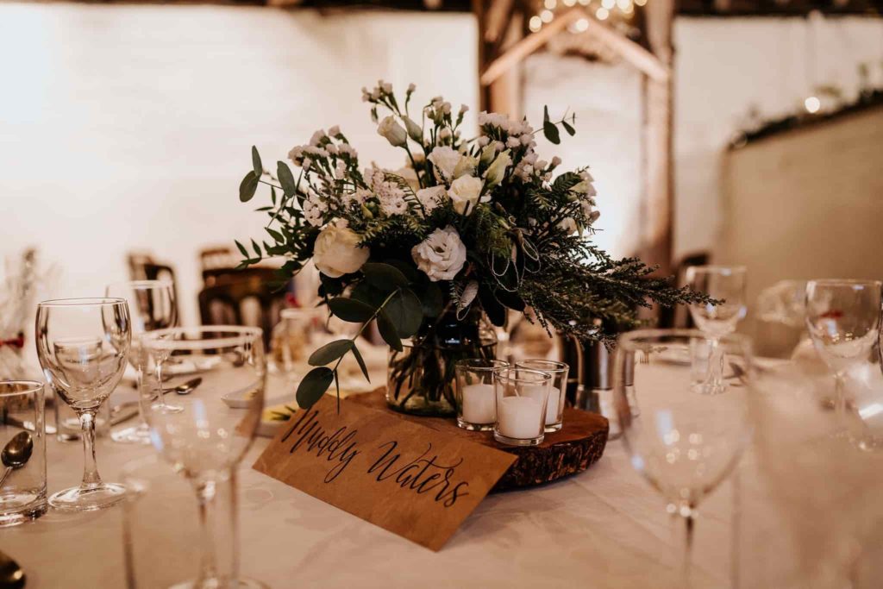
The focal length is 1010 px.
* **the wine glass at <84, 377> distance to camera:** 852 mm
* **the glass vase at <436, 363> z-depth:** 950 mm
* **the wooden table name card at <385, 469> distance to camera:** 840 mm
